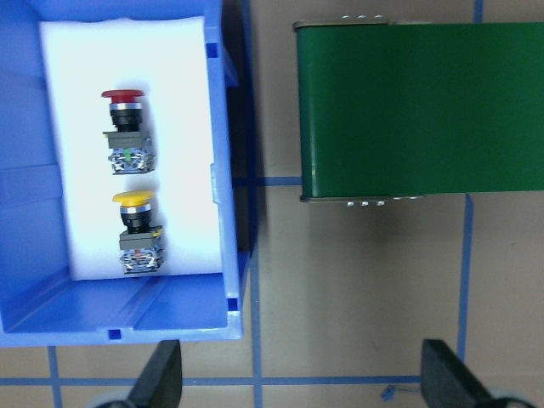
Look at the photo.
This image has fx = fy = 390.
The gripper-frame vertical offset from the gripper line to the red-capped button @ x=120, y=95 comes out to 13.3 cm up.
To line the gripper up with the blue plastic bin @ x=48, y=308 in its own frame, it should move 21.8 cm left and 5.7 cm down.
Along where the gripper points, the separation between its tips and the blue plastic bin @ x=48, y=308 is 18.7 cm.
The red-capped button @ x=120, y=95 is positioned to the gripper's left.
